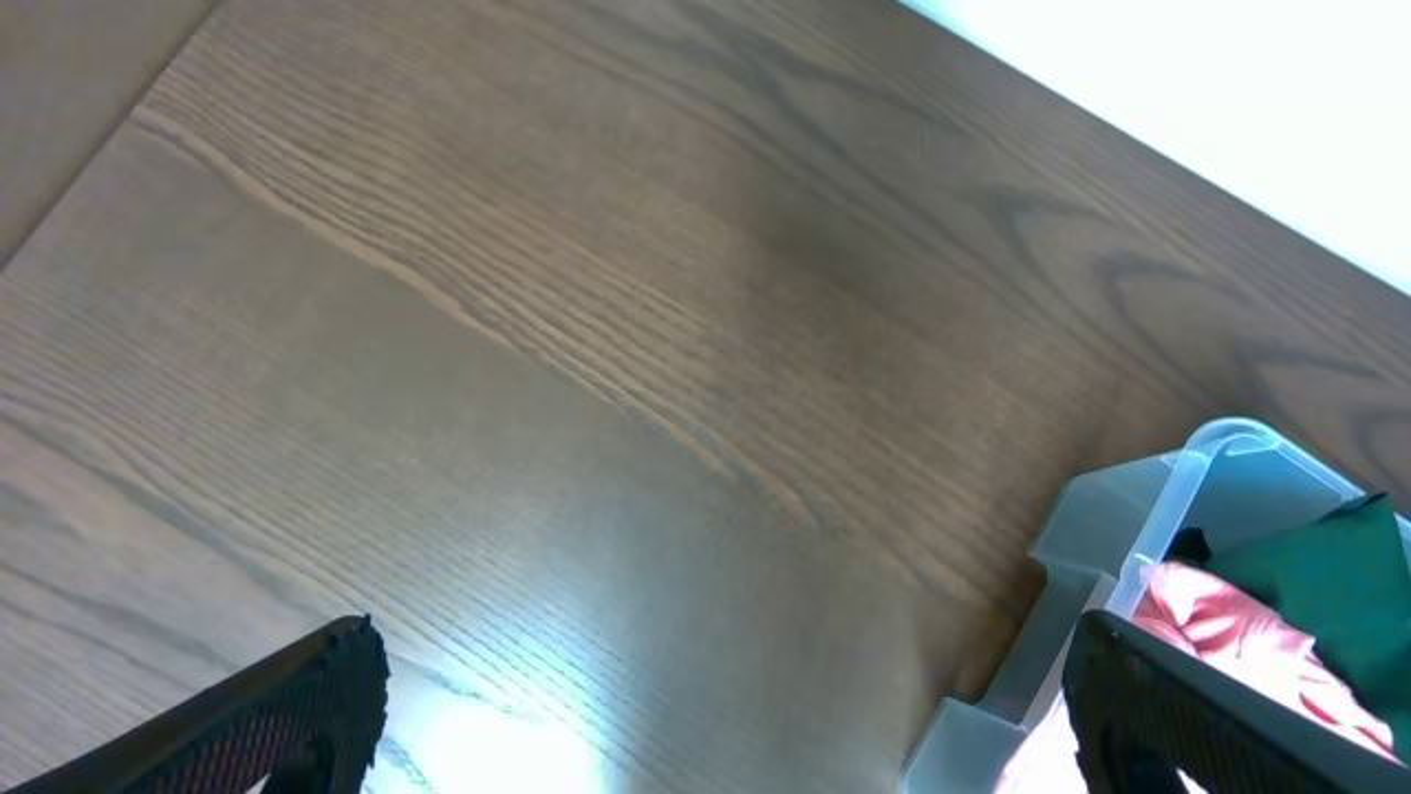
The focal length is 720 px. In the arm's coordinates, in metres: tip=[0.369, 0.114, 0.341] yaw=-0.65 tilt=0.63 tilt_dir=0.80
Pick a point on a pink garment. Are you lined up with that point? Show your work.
Pink garment: pixel (1198, 609)
Spot straight below the gripper: (650, 548)
Offset right in the picture ≈ 0.258 m
Offset up in the picture ≈ -0.021 m
Picture right, in the arm's axes = (cos(yaw), sin(yaw)) = (cos(-0.65), sin(-0.65)) = (0.796, -0.605)
Picture up, in the arm's axes = (-sin(yaw), cos(yaw)) = (0.605, 0.796)
Move = offset right × picture right + offset up × picture up = 0.258 × (0.796, -0.605) + (-0.021) × (0.605, 0.796) = (0.193, -0.173) m
Target = tip + move = (0.369, 0.114) + (0.193, -0.173) = (0.562, -0.059) m
Distance to move = √(0.193² + (-0.173)²) = 0.259 m
Lined up (within 0.02 m)? 0.259 ≥ 0.02, so no
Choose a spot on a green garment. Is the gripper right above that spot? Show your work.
Green garment: pixel (1326, 572)
Spot straight below the gripper: (650, 548)
Offset right in the picture ≈ 0.308 m
Offset up in the picture ≈ -0.002 m
Picture right, in the arm's axes = (cos(yaw), sin(yaw)) = (cos(-0.65), sin(-0.65)) = (0.796, -0.605)
Picture up, in the arm's axes = (-sin(yaw), cos(yaw)) = (0.605, 0.796)
Move = offset right × picture right + offset up × picture up = 0.308 × (0.796, -0.605) + (-0.002) × (0.605, 0.796) = (0.244, -0.188) m
Target = tip + move = (0.369, 0.114) + (0.244, -0.188) = (0.613, -0.074) m
Distance to move = √(0.244² + (-0.188)²) = 0.308 m
Lined up (within 0.02 m)? 0.308 ≥ 0.02, so no
